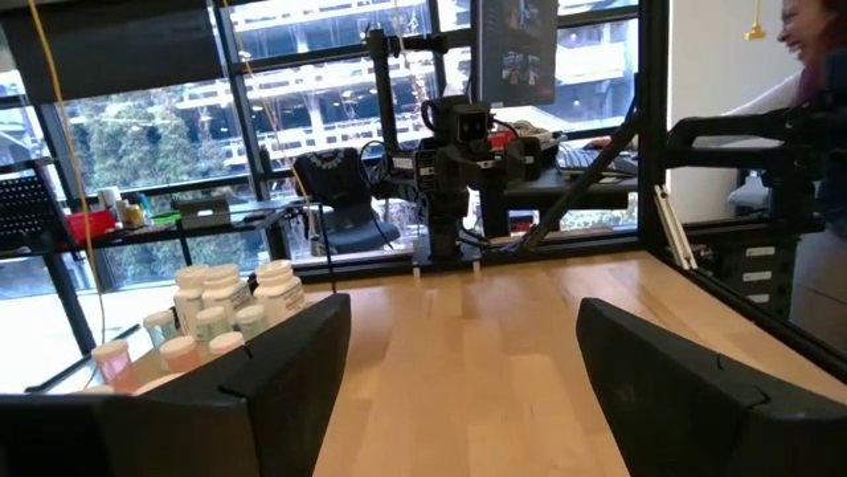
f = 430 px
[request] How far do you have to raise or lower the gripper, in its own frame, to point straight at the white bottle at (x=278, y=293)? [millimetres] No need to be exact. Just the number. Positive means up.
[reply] -164
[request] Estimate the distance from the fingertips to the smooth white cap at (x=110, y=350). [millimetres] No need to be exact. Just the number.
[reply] 408
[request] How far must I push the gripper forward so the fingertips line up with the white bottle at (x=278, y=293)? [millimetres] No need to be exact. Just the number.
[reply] 340
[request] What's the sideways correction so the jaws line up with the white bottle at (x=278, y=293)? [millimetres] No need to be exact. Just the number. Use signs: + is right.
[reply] -181
